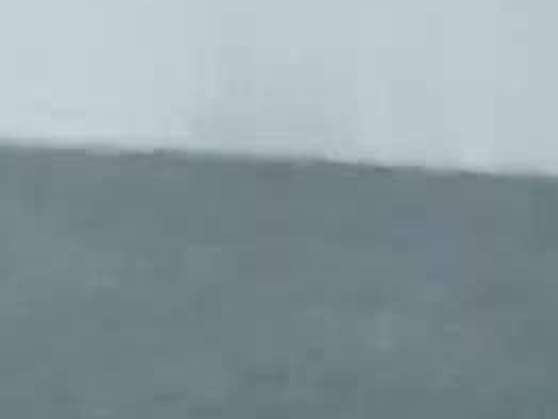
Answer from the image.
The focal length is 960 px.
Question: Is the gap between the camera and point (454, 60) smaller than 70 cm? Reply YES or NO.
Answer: YES.

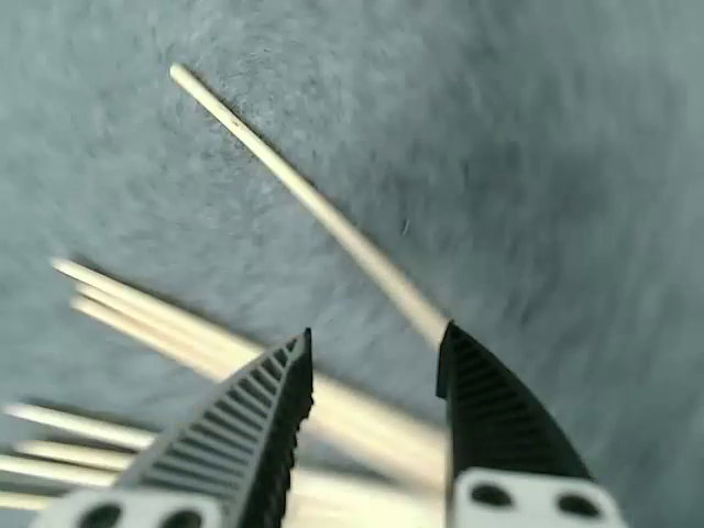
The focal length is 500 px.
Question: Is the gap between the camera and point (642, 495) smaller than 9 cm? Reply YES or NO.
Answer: NO.

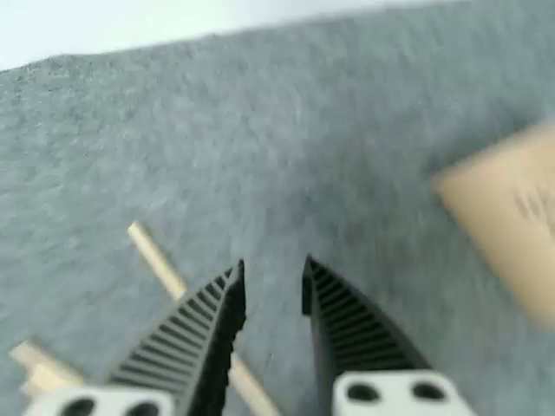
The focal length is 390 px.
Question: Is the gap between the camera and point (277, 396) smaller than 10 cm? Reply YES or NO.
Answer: NO.

